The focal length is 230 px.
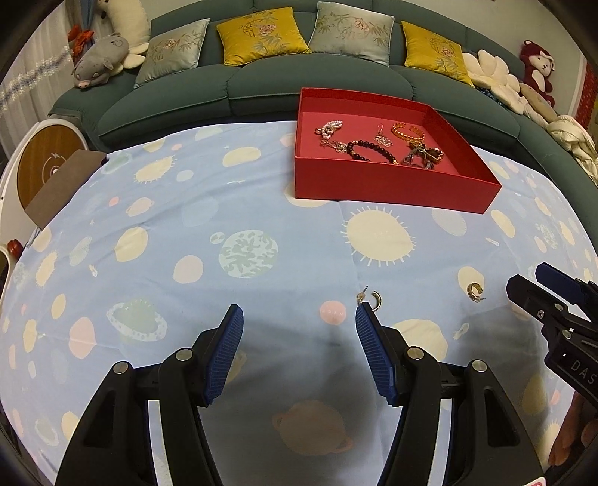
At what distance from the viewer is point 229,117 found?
76.6cm

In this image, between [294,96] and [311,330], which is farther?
[294,96]

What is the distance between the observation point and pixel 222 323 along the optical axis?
0.321ft

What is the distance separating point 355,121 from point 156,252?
0.353 metres

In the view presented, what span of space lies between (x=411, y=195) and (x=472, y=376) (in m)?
0.194

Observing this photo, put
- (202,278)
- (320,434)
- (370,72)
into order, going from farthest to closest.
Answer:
(370,72) → (202,278) → (320,434)

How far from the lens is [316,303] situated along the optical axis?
0.167 metres

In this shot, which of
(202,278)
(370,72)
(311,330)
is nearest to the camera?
(311,330)

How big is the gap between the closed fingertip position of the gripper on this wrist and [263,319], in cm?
4.2

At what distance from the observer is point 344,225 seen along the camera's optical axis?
20.8 centimetres

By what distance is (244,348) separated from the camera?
147 millimetres

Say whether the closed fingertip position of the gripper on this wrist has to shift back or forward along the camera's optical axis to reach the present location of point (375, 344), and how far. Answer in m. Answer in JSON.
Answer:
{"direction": "back", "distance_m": 0.043}

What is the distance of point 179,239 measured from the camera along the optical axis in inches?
7.96

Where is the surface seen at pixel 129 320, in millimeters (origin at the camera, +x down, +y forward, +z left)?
(60, 153, 147)

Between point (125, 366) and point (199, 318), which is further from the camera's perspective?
point (199, 318)

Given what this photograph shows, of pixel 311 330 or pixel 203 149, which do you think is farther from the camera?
pixel 203 149

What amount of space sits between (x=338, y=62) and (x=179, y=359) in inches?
41.64

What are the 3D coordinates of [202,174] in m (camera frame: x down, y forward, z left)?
(-0.097, 0.260, 0.122)

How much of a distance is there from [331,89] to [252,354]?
39.3cm

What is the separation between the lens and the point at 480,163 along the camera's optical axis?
0.216 m

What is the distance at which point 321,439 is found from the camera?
0.364ft

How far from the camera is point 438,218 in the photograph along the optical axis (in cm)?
21.6

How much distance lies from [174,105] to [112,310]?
2.818 ft

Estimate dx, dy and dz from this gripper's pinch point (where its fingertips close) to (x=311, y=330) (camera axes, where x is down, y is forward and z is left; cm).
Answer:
(2.0, 2.5, -0.8)

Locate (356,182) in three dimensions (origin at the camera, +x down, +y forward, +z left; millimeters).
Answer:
(-64, 206, -52)

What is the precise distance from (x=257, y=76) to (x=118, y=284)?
0.828 metres

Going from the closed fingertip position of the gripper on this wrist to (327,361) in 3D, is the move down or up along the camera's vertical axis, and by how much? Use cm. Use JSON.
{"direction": "down", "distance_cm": 3.9}
